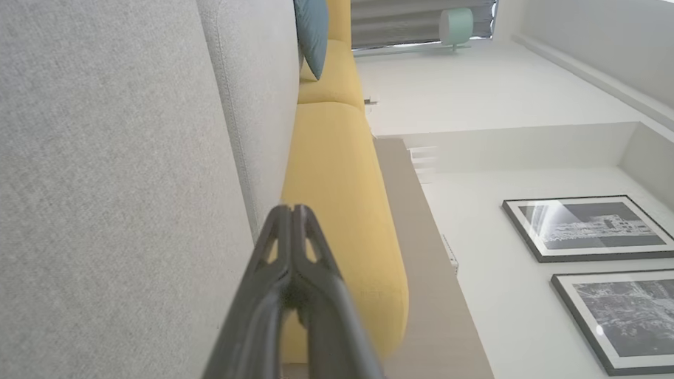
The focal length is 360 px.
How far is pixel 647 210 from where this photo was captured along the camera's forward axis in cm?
193.6

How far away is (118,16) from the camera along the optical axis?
0.20m

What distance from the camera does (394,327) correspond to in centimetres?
89.9

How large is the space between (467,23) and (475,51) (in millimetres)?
380

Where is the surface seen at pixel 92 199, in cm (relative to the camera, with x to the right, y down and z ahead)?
(-12.7, 0.5, 17.3)

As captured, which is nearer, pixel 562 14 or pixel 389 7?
pixel 562 14

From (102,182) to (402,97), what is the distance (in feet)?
8.34

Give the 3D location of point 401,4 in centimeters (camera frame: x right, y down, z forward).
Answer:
(61.6, -180.0, 356.5)

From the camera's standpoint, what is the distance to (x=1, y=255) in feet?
0.40

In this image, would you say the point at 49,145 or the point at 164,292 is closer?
the point at 49,145

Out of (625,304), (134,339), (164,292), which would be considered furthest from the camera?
(625,304)

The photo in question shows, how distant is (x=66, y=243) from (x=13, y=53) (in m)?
0.09

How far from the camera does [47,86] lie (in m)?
0.15

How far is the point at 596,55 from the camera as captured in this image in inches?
109.91

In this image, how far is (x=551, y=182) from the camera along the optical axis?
2190mm

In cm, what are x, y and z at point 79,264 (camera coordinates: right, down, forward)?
(-12.7, 3.8, 16.3)

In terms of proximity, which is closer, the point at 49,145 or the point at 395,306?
the point at 49,145

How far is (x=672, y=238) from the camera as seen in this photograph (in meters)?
1.76

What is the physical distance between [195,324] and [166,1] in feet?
0.88

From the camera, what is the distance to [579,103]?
2.38 metres

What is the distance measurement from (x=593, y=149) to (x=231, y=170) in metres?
2.43

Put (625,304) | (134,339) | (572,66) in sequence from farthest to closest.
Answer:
(572,66), (625,304), (134,339)

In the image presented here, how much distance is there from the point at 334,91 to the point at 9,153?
69.62 inches
